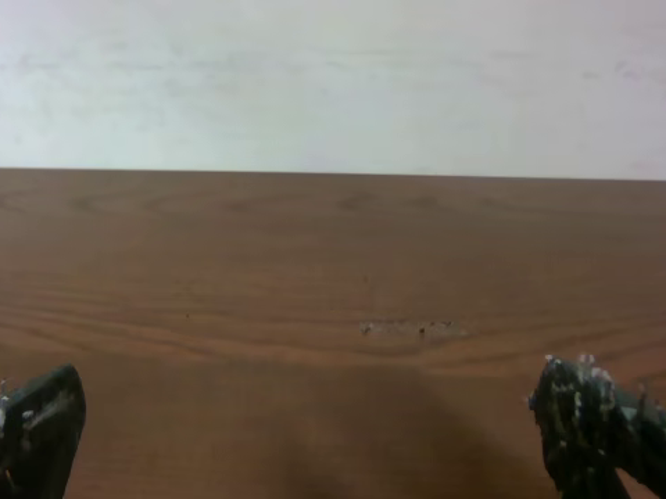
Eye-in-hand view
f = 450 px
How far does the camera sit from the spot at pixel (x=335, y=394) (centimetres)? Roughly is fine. 31 centimetres.
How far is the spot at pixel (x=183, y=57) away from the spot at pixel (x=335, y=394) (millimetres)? Estimated: 453 millimetres.
